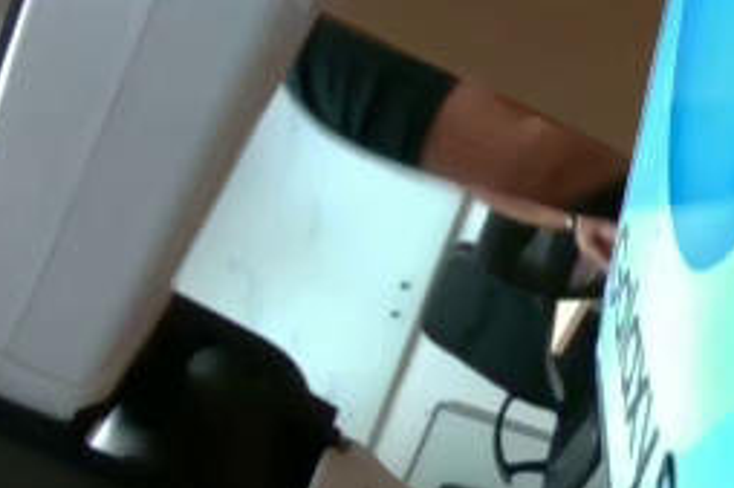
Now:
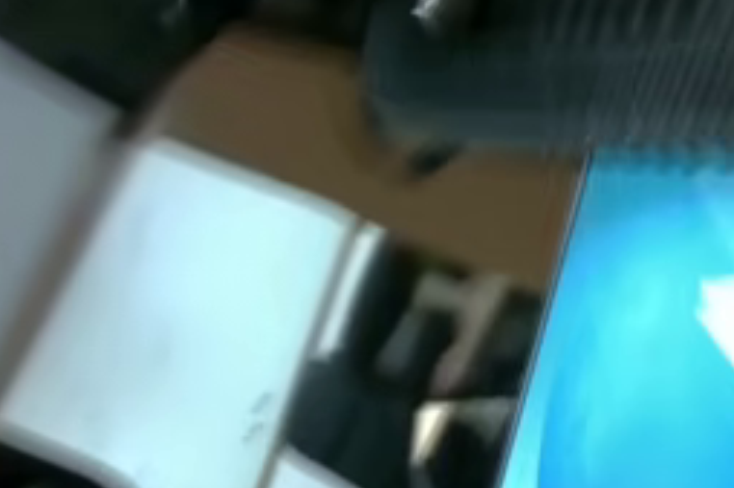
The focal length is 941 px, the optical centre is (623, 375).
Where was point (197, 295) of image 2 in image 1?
[349, 178]
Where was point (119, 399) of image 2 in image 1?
[275, 276]
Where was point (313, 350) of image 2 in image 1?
[455, 239]
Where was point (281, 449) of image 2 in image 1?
[419, 334]
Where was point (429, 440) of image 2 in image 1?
[567, 329]
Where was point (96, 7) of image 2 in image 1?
moved
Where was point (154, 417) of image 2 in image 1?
[305, 294]
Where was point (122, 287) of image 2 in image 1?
[280, 166]
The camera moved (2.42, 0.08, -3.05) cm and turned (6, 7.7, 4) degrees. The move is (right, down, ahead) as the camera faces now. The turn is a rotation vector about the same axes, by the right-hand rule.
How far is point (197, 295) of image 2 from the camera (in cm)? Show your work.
Match in image 1: (349, 178)
Lens distortion: small
Without the rotation = (349, 178) rotated by (-6, -7.7, -4) degrees = (201, 296)
Shift in x = 201 − 197 = 4 px, too small to triangulate
Depth by eye ≈ 284.2 cm
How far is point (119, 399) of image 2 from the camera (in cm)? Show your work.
Match in image 1: (275, 276)
Lens distortion: small
Without the rotation = (275, 276) rotated by (-6, -7.7, -4) degrees = (122, 402)
Shift in x = 122 − 119 = 3 px, too small to triangulate
Depth by eye ≈ 291.9 cm
